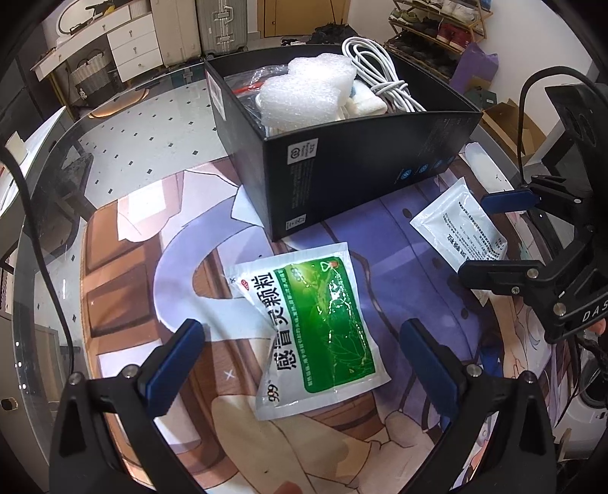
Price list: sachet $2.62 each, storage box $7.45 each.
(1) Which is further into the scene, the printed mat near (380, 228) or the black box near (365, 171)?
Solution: Probably the printed mat.
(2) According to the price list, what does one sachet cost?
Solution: $2.62
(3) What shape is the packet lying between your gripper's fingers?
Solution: Flat and roughly rectangular.
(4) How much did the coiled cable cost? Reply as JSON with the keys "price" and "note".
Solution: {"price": null, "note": "The photo doesn't show what the cable cost, so I can't tell."}
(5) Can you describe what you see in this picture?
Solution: A green and white sachet lies on a colourful illustrated mat between two gripper fingers, with an open black box of cable and packing foam behind it and another sachet to the right beside a second gripper.
